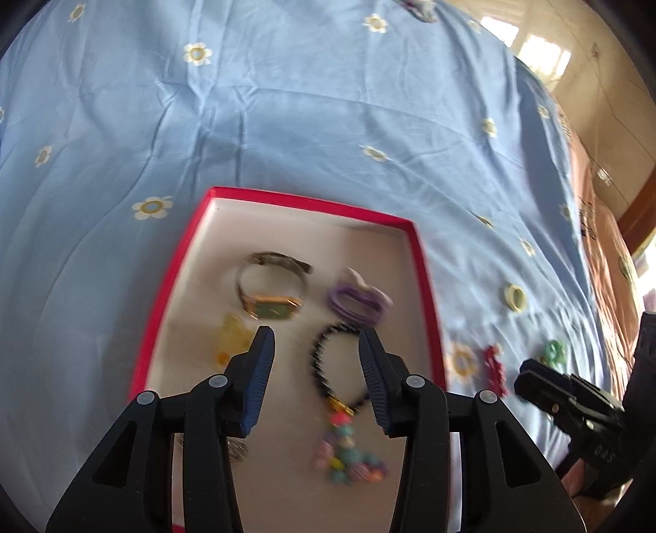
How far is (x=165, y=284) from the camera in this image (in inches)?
6.30

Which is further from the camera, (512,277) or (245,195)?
(512,277)

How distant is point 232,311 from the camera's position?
0.611 feet

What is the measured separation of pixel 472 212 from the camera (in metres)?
0.344

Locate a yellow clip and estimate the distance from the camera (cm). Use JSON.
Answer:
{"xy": [231, 340], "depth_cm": 15.2}

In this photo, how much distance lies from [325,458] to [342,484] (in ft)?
0.083

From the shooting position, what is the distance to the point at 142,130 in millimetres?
269

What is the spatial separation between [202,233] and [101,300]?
0.112m

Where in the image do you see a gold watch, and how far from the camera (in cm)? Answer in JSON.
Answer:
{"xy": [272, 287], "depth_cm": 20.5}

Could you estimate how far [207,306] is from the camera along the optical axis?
18.3 centimetres

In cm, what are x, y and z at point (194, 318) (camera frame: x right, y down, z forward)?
(-9.3, 3.8, 17.6)

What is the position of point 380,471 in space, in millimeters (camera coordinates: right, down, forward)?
(44, 137, 127)

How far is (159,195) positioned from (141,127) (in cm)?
16.2

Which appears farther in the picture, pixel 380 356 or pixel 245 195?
pixel 245 195

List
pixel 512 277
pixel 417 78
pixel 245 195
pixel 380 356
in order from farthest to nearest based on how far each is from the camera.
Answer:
pixel 417 78 → pixel 512 277 → pixel 245 195 → pixel 380 356

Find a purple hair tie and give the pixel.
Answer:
[358,297]

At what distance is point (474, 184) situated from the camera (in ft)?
1.307

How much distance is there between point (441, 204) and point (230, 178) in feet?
0.910

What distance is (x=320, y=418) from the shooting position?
6.06 inches

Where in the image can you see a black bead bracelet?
[328, 369]

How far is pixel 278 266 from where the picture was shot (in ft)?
0.710

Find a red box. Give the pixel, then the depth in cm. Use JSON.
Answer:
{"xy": [311, 202], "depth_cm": 24.1}
